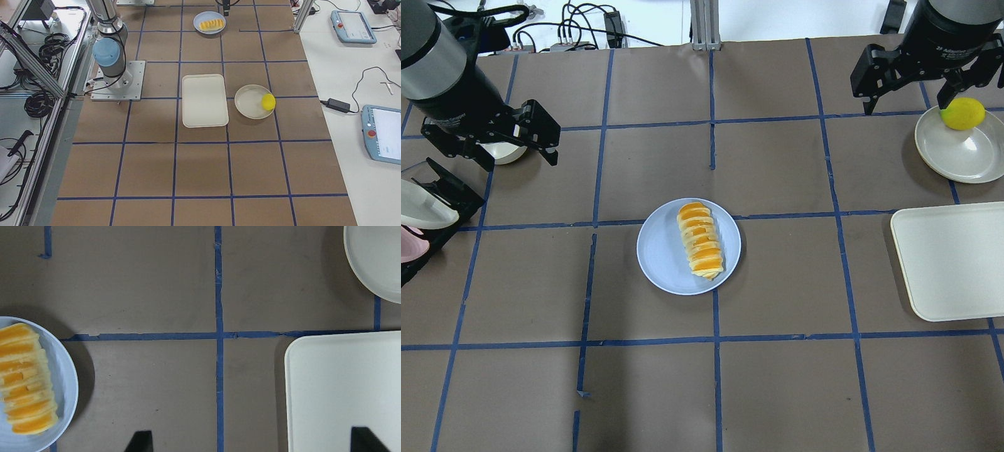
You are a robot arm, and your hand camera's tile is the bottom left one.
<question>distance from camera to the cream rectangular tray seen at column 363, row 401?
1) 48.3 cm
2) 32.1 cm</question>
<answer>1) 48.3 cm</answer>
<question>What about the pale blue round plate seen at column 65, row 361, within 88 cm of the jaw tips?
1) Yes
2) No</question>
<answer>1) Yes</answer>
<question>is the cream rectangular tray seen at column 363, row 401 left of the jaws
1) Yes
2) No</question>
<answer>2) No</answer>
